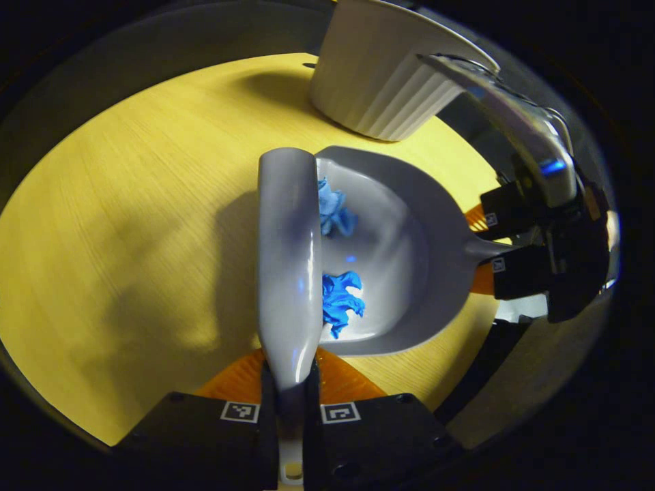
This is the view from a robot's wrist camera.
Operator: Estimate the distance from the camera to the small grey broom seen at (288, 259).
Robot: About 10.4 centimeters
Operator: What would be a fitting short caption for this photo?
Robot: Robot grippers tidying a tabletop
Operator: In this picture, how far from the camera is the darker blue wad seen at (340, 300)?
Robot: About 17.7 centimeters
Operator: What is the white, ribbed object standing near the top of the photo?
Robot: It is a white ribbed container, like a small bin.
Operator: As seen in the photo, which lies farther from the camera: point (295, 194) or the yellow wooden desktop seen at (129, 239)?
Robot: The yellow wooden desktop seen at (129, 239)
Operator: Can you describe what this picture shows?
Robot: A fisheye view shows one gripper holding a long grey tool and another holding a grey dustpan with two crumpled blue wads in it, over a yellow wooden surface beside a white ribbed container.
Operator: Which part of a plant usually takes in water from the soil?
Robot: The roots usually take in water from the soil.
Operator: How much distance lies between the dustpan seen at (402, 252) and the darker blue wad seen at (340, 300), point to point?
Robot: About 8.7 centimeters
